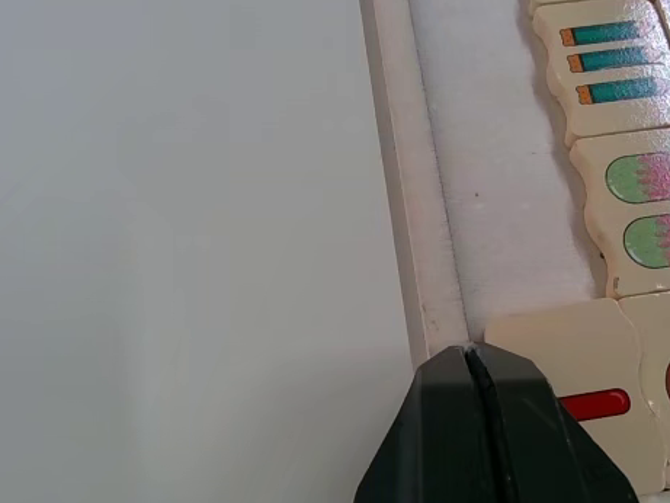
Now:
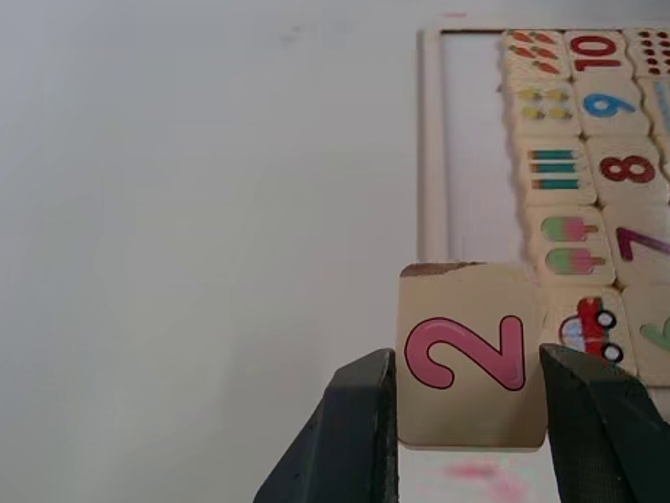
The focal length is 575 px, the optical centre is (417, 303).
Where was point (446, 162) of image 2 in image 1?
[421, 66]
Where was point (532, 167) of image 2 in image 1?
[573, 63]
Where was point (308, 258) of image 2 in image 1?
[207, 285]
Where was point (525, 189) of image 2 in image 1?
[565, 107]
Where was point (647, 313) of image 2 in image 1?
out of view
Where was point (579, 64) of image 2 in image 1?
out of view
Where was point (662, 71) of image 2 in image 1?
out of view
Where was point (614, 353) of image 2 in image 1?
out of view
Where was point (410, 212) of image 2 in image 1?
[372, 173]
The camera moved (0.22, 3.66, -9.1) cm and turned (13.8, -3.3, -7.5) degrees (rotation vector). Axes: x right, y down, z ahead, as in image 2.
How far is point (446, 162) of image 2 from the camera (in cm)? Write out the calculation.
Match in image 1: (421, 66)
Lens distortion: small
Corrected for the turn = (421, 66) rotated by (-13.8, 3.3, 7.5) degrees = (473, 220)
Shift in y = 220 - 162 = 58 px
Pixels from centre = 220 - 303 = -83 px
Depth = (focal length * move down - pixels from centre * move ahead) / shift = (575 * 3.66 - (-83) * (-9.1)) / 58 = (2104.5 - 755.3) / 58 = 1349.2 / 58 = 23.3 cm
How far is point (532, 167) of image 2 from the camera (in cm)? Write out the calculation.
Match in image 1: (573, 63)
Lens distortion: small
Corrected for the turn = (573, 63) rotated by (-13.8, 3.3, 7.5) degrees = (618, 233)
Shift in x = 618 - 532 = 86 px
Pixels from centre = 618 - 417 = 201 px
Depth = (focal length * move right - pixels from centre * move ahead) / shift = (575 * 0.22 - 201 * (-9.1)) / 86 = (126.5 - (-1829.1)) / 86 = 1955.6 / 86 = 22.7 cm
